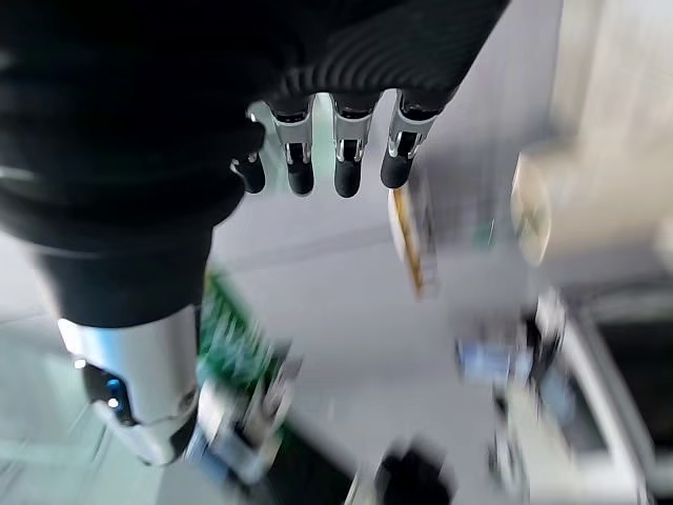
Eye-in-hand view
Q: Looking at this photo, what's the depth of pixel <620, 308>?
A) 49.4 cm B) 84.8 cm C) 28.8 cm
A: B)
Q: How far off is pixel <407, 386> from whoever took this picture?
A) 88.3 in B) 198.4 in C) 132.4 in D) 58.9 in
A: D)
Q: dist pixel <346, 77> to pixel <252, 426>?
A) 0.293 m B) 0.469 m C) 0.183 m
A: A)
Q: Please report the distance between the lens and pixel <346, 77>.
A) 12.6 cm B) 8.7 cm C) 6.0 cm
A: B)
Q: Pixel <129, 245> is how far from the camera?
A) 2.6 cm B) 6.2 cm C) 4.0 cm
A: B)
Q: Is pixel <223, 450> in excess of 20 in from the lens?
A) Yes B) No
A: B)
